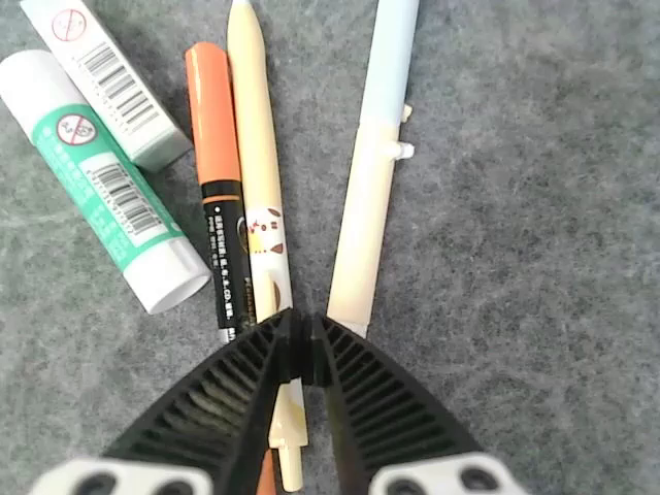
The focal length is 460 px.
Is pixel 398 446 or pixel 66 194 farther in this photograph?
pixel 66 194

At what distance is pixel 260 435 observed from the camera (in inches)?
3.71

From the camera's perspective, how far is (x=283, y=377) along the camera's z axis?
11.6cm

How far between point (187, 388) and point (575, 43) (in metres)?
0.148

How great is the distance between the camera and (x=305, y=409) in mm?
135

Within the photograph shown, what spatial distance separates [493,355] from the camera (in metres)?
0.134

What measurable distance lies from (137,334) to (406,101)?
0.352 ft

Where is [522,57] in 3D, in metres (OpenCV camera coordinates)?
(0.057, -0.060, 0.145)

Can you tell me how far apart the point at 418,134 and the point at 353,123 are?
2.0 cm

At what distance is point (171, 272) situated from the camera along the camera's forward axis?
12.6cm

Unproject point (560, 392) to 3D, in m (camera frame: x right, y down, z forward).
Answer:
(0.062, 0.041, 0.132)

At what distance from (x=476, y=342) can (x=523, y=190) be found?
4.8cm

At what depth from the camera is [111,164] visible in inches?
5.15

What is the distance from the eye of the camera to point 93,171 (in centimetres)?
12.9

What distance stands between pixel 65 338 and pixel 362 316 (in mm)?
88

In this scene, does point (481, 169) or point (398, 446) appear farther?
point (481, 169)

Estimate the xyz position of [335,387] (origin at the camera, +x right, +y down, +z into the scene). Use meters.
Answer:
(-0.001, 0.029, 0.097)

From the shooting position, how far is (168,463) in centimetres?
7.6

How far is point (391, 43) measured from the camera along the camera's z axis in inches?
5.56

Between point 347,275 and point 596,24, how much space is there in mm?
112
